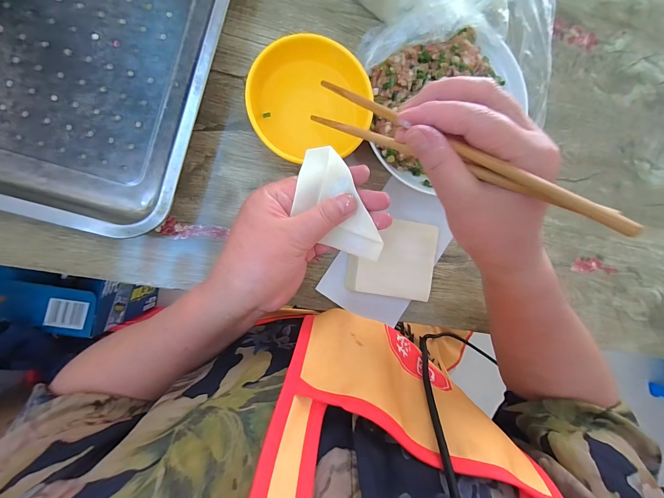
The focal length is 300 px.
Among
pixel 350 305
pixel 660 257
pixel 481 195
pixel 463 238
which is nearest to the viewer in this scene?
pixel 481 195

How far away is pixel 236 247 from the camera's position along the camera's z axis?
21.8cm

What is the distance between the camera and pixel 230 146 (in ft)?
1.03

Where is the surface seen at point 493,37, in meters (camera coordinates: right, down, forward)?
(0.165, -0.217, 0.311)

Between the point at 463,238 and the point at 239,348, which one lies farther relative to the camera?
the point at 239,348

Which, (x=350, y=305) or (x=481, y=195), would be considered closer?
(x=481, y=195)

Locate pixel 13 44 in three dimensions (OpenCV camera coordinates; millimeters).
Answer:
(-293, -189, 280)

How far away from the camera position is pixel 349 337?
0.787 feet

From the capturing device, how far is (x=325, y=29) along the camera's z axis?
32.3 cm

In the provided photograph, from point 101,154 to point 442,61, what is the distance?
13.41 inches

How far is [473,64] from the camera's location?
0.965 feet

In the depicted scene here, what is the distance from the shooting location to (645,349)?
0.40m

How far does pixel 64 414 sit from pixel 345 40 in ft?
1.40

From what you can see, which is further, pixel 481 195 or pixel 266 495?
pixel 481 195

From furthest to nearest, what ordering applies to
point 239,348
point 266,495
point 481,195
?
point 239,348 > point 481,195 > point 266,495

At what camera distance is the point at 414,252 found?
0.32 metres

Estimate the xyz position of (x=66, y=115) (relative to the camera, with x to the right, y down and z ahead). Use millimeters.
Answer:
(-251, -125, 287)

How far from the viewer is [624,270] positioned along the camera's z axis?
0.39 meters

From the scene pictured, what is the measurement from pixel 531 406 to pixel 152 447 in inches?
12.18

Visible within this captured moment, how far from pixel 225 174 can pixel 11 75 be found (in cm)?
20.8

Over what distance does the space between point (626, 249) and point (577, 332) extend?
0.22 m

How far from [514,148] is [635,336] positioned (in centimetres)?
41.1

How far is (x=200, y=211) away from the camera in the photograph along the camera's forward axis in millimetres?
311
